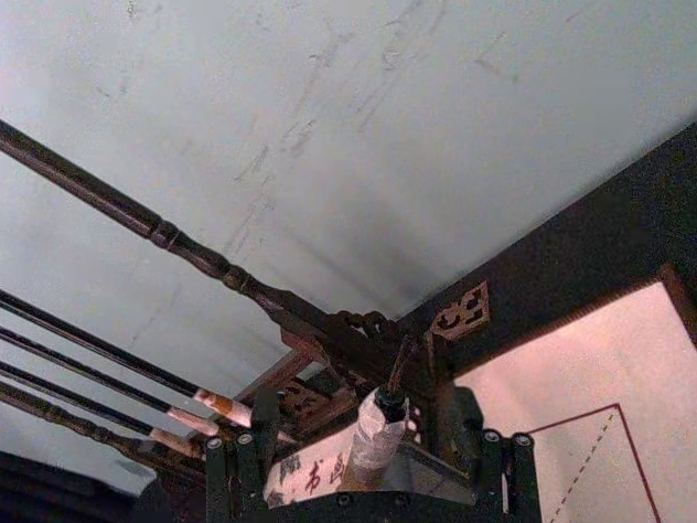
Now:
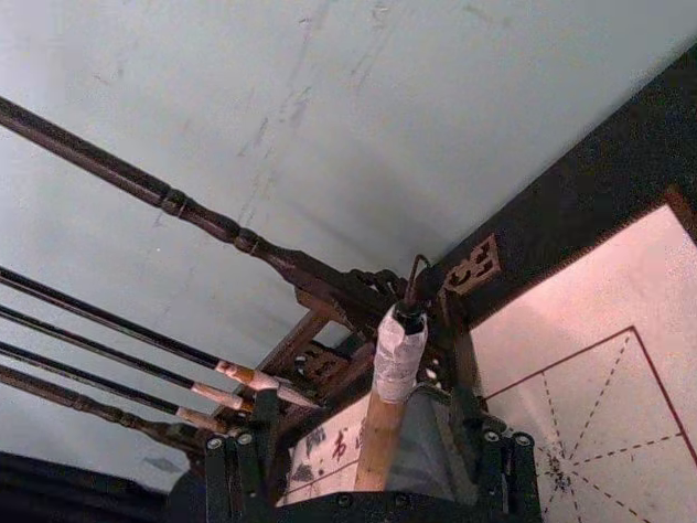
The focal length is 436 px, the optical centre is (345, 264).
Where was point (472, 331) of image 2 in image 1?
[456, 380]
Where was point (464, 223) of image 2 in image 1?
[458, 265]
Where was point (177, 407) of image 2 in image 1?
[150, 428]
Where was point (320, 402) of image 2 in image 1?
[297, 436]
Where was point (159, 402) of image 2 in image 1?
[133, 421]
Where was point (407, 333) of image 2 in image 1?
[387, 422]
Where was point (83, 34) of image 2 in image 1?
[87, 47]
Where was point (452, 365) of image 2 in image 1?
[433, 415]
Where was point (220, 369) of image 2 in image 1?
[198, 397]
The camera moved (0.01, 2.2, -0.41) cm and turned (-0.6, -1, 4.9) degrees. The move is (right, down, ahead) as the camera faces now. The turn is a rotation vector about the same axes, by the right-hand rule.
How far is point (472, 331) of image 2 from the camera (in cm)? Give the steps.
In image 1: (456, 380)
Lens distortion: small
Corrected for the turn = (456, 380) rotated by (0.6, 1, -4.9) degrees = (473, 365)
Disparity in y = 365 - 331 = 34 px
Pixels from centre = 365 - 264 = 101 px
Depth = (focal length * move down - pixels from centre * move ahead) / disparity = (436 * 2.2 - 101 * (-0.41)) / 34 = (959.2 - (-41.41)) / 34 = 1000.61 / 34 = 29.4 cm
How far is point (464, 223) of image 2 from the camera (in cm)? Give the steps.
In image 1: (458, 265)
Lens distortion: small
Corrected for the turn = (458, 265) rotated by (0.6, 1, -4.9) degrees = (466, 250)
Disparity in y = 250 - 223 = 27 px
Pixels from centre = 250 - 264 = -14 px
Depth = (focal length * move down - pixels from centre * move ahead) / disparity = (436 * 2.2 - (-14) * (-0.41)) / 27 = (959.2 - 5.74) / 27 = 953.46 / 27 = 35.3 cm
